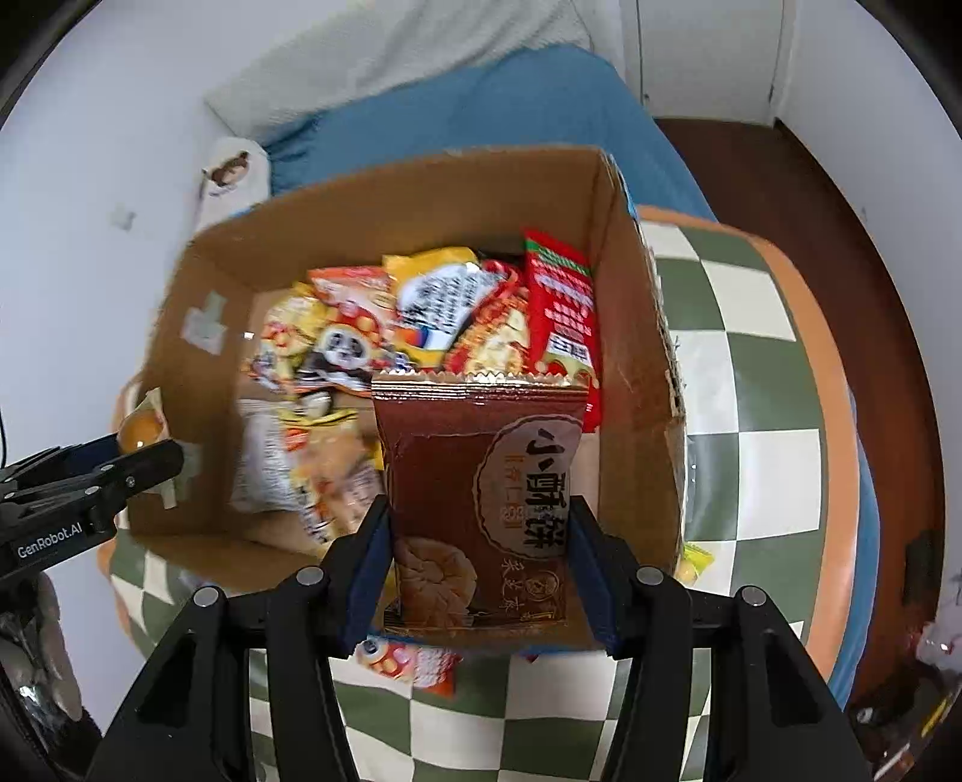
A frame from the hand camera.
With the gripper opened to 0.07m, will the brown biscuit packet fit between the fingers?
yes
What is the true 3D distance from the blue sheet at pixel <556, 93> to the brown biscuit packet at pixel <479, 452> (meters)? Number only.
1.210
Estimate the distance from the camera to the brown biscuit packet. Give it in meters. Number only.
0.106
